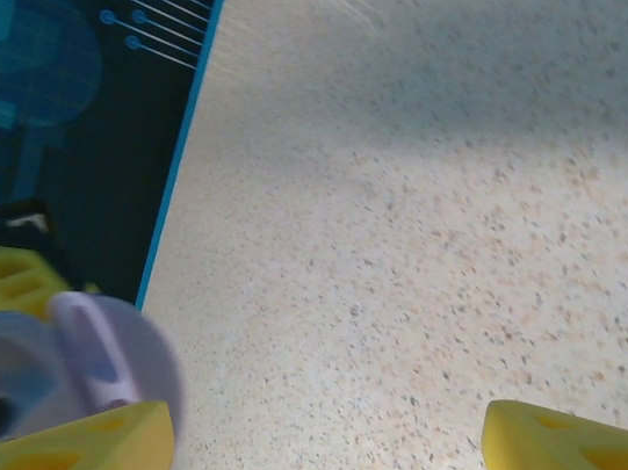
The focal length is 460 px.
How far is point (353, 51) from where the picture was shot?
1.176ft

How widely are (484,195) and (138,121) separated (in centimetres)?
60.5

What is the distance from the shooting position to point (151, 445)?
83mm

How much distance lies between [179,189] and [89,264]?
0.203 m

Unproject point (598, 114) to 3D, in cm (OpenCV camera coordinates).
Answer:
(12.3, -5.2, 19.5)

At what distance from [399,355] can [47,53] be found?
0.632 meters

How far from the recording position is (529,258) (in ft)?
0.678

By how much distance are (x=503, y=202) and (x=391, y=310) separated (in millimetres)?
90

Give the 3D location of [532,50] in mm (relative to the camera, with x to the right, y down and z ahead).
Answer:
(109, -92, 228)

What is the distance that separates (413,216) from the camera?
0.271 meters

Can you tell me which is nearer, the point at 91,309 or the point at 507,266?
the point at 91,309

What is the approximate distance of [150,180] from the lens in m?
0.728

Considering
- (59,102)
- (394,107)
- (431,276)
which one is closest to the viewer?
(431,276)

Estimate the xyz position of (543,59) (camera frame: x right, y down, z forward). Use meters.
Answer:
(0.112, -0.085, 0.222)

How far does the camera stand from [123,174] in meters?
0.705

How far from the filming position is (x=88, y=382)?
0.327ft

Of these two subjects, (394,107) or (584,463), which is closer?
(584,463)

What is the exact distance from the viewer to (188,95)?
0.722 m

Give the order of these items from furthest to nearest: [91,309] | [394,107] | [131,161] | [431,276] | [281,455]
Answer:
1. [131,161]
2. [281,455]
3. [394,107]
4. [431,276]
5. [91,309]

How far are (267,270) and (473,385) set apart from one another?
0.728 ft

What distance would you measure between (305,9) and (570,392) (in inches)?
15.63

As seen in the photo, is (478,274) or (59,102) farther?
(59,102)

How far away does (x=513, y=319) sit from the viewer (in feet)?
0.677
